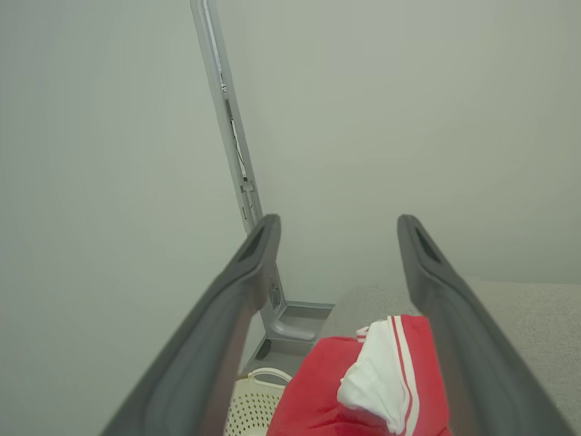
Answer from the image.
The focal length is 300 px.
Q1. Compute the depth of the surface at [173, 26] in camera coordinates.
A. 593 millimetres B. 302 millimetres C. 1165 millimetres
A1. A

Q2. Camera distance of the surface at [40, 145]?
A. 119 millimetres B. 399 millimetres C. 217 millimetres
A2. B

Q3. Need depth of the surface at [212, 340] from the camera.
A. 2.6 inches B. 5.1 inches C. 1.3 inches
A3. A

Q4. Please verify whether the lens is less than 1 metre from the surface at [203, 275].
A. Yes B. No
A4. A

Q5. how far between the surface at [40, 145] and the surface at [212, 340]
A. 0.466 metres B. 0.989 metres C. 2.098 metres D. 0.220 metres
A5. A

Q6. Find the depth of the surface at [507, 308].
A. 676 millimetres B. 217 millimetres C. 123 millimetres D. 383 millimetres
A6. D

